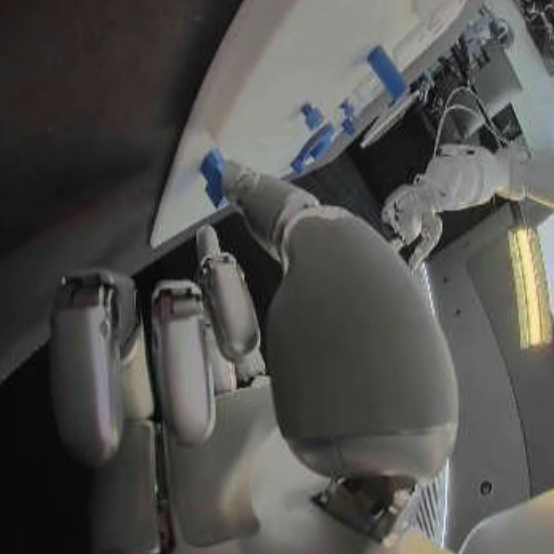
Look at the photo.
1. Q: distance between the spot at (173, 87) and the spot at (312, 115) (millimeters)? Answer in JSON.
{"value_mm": 92}
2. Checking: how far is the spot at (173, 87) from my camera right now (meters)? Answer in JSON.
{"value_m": 0.070}
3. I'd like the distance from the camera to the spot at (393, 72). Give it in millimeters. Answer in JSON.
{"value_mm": 119}
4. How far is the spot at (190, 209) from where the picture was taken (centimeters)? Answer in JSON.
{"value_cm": 17.5}
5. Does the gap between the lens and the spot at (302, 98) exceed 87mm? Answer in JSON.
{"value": true}
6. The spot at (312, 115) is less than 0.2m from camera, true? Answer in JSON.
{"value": true}
